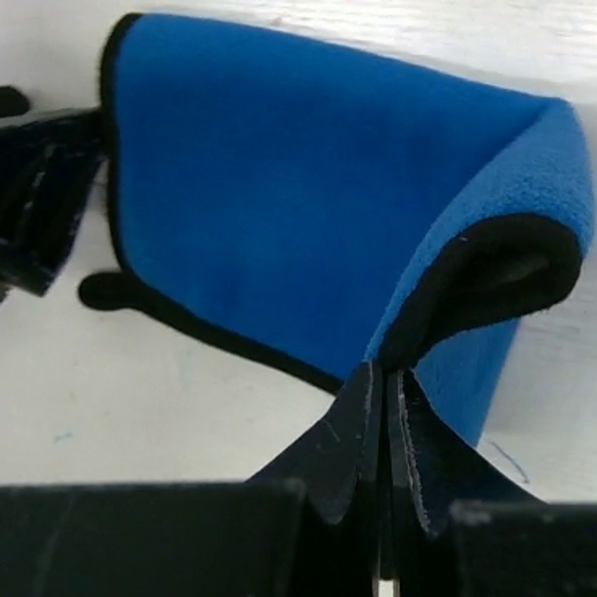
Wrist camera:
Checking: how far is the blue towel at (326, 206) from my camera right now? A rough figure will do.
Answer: 10 in
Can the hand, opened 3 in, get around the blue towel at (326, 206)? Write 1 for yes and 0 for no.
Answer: 0
